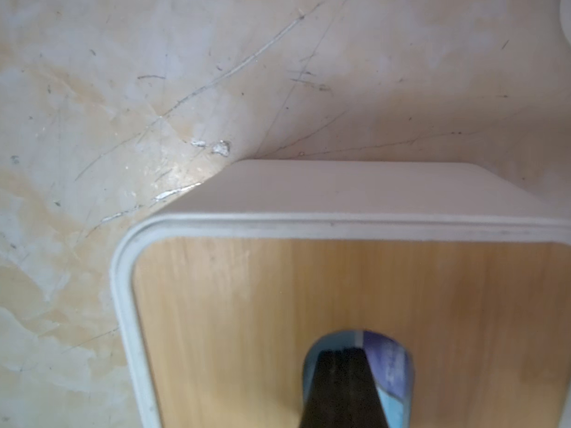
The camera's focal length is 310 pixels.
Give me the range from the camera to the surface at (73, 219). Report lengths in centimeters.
around 16 centimeters

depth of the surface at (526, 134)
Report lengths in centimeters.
around 11 centimeters

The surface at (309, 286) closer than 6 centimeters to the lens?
no

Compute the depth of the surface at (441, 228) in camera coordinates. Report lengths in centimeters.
around 7 centimeters

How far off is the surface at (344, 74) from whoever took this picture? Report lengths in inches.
around 4 inches

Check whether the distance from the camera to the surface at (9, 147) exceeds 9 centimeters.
yes

